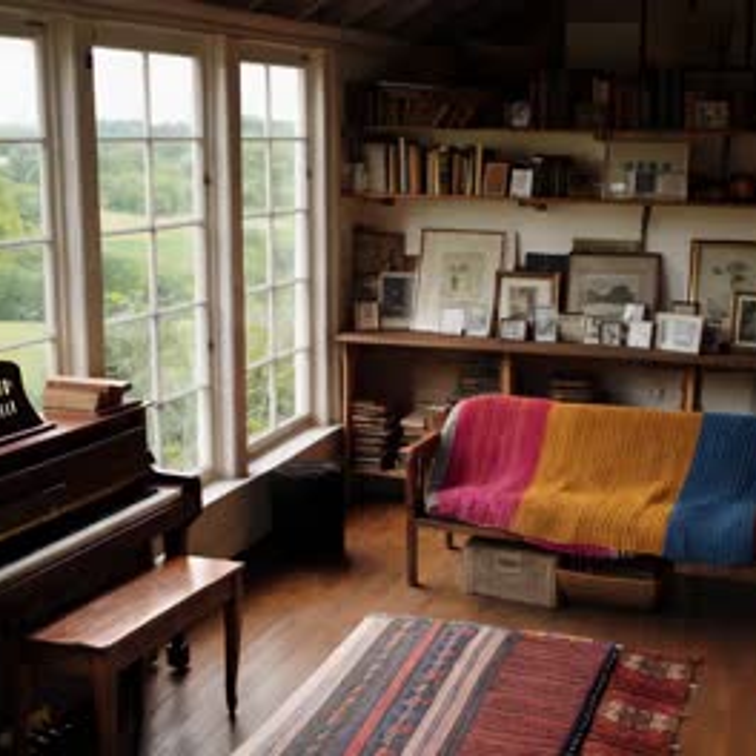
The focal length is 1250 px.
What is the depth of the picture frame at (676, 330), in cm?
618.8
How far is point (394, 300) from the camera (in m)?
6.72
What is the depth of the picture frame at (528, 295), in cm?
652.0
